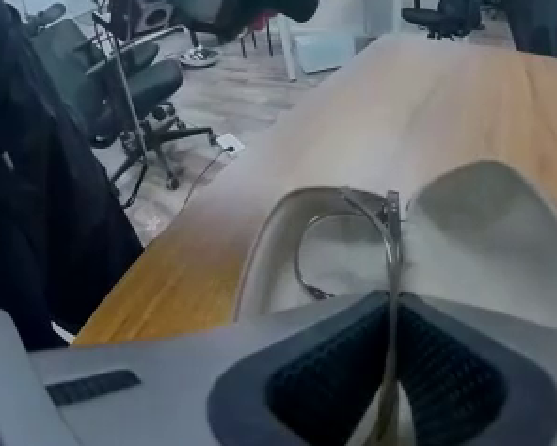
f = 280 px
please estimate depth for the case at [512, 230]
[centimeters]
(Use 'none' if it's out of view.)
11.4 centimeters from the camera.
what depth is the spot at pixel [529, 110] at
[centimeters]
Looks like 20.4 centimeters.
